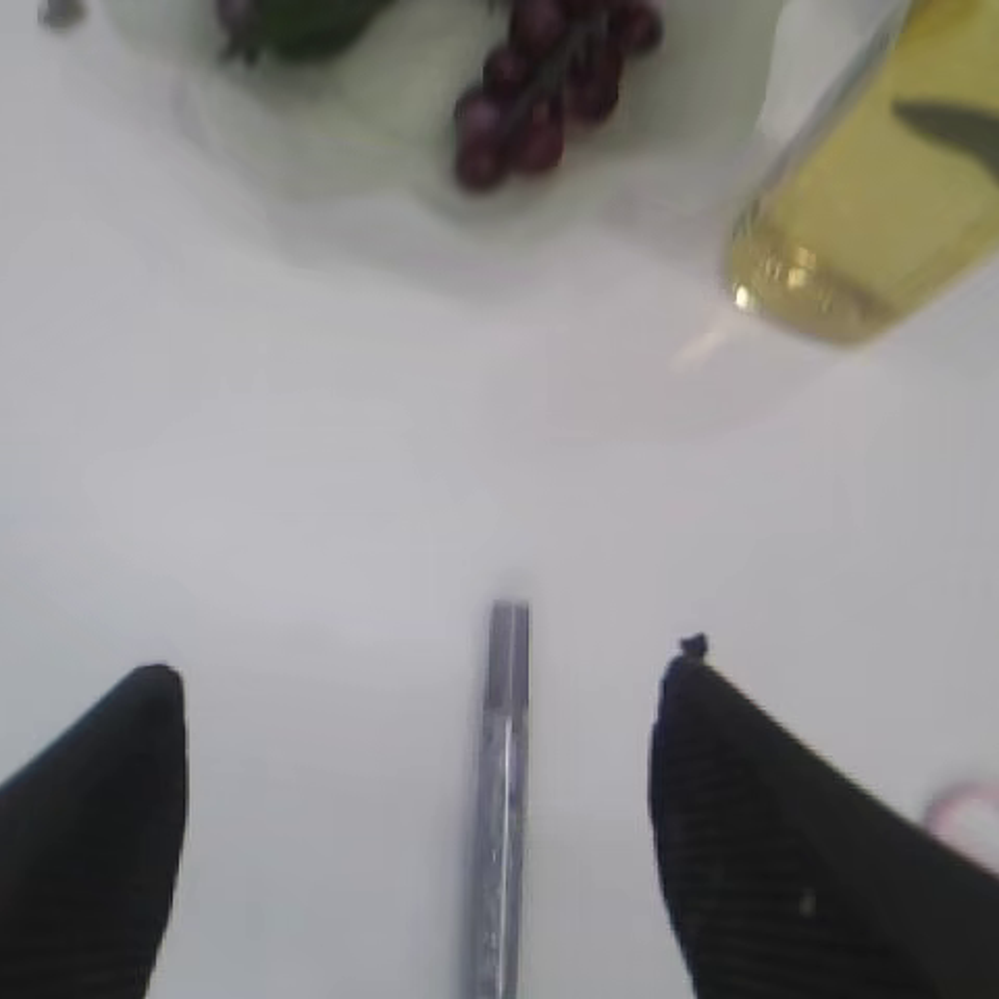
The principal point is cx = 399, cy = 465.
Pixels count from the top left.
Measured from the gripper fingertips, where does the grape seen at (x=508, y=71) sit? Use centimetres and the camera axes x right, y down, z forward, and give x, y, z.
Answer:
[3.2, -16.3, 21.2]
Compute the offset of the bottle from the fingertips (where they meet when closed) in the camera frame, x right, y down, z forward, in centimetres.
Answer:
[12.3, -10.8, 12.4]
